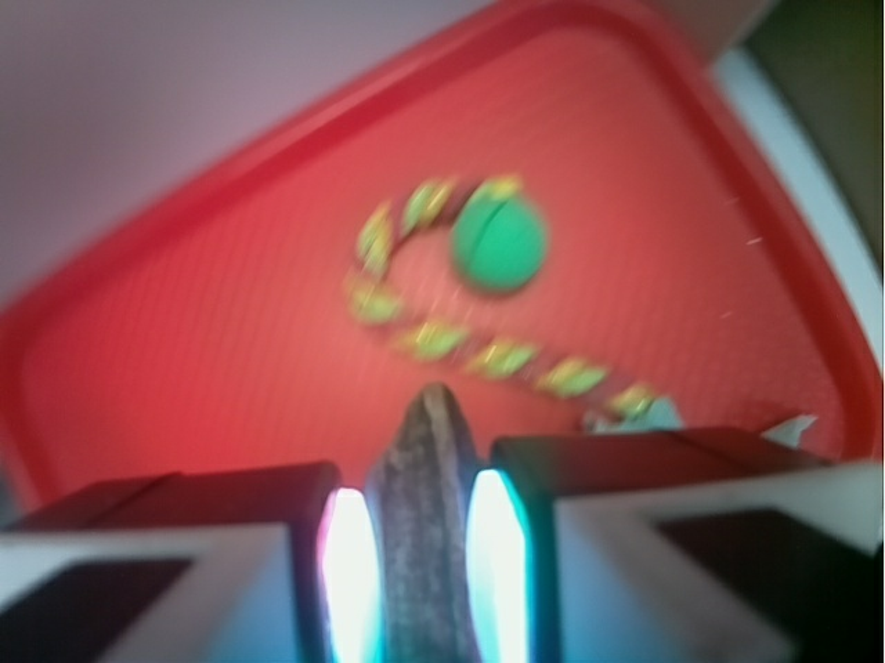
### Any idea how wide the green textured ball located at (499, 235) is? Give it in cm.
4.0

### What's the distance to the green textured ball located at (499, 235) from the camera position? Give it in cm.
18.5

